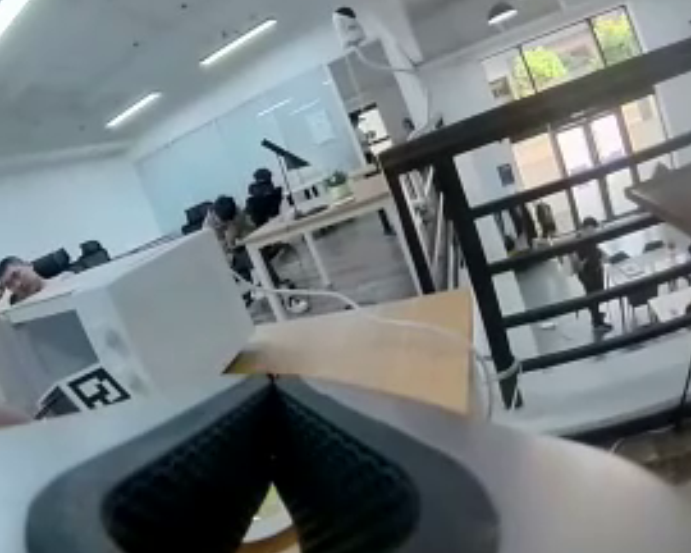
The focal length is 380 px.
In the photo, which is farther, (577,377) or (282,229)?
(282,229)

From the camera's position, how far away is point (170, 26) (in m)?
4.310

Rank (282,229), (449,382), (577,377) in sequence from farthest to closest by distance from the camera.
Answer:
1. (282,229)
2. (577,377)
3. (449,382)

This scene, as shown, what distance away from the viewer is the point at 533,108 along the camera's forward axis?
89.5 centimetres

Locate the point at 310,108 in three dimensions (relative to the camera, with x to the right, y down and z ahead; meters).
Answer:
(-0.470, -2.475, 5.361)

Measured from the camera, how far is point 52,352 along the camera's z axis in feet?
2.443

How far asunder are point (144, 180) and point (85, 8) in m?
3.549

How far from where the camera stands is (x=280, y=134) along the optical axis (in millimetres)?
5581

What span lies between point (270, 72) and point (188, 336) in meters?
5.710

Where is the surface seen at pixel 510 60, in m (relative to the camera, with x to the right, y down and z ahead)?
(3.166, -3.789, 6.241)

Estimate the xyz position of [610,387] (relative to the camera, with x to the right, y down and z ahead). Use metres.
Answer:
(0.780, 0.350, 1.077)

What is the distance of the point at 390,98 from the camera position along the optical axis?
5.778 meters

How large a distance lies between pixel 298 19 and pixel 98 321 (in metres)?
5.841

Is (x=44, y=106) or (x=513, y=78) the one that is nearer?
(x=44, y=106)

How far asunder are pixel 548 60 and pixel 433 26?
2086 millimetres

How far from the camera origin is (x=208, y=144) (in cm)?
580.3

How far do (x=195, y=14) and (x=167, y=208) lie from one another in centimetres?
338.2

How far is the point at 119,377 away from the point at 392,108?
6132 mm

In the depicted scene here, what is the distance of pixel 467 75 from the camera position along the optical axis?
21.151ft

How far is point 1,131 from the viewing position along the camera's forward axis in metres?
3.879

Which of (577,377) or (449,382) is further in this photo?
(577,377)

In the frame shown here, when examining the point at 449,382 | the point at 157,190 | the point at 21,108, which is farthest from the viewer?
the point at 157,190

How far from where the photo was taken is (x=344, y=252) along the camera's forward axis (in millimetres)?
4168
